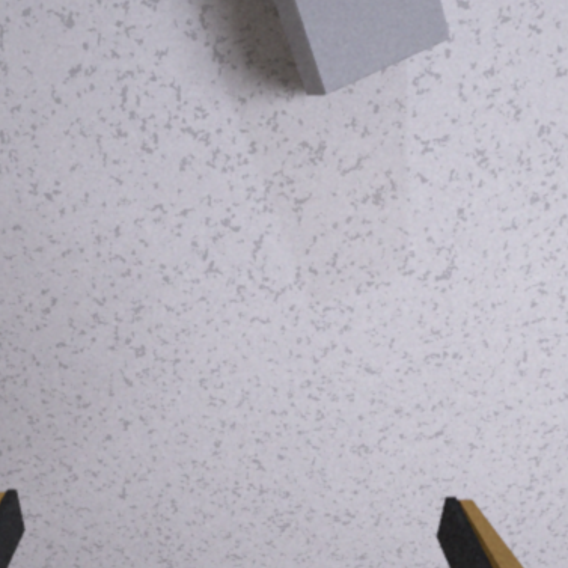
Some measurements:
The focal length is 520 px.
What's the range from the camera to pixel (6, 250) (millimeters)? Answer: 233 mm
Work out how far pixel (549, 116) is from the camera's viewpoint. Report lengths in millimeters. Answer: 239 mm
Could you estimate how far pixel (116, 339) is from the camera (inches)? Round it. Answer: 10 in
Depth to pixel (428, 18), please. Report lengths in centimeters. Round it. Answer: 18 cm
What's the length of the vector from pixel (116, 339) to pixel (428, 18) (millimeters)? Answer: 186 mm
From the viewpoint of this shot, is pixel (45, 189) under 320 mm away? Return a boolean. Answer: true
